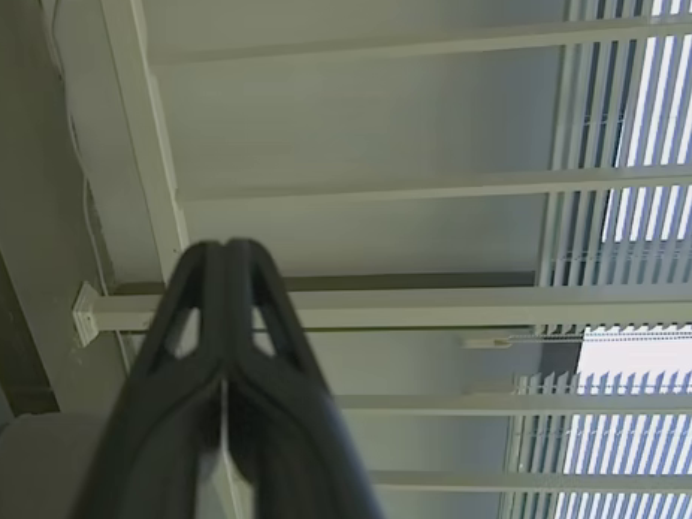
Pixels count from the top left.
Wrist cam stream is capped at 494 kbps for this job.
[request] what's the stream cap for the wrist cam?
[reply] 494 kbps
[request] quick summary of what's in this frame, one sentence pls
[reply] A dark gripper points toward a pale surface crossed by several white beams, with bright slatted openings on the right and a thin cable on the left.
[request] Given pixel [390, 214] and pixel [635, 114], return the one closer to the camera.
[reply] pixel [635, 114]
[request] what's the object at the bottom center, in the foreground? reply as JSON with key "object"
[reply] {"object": "dark robot gripper"}
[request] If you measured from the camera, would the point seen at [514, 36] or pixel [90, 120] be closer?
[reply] the point seen at [514, 36]
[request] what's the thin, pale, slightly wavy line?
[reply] It looks like a cable.
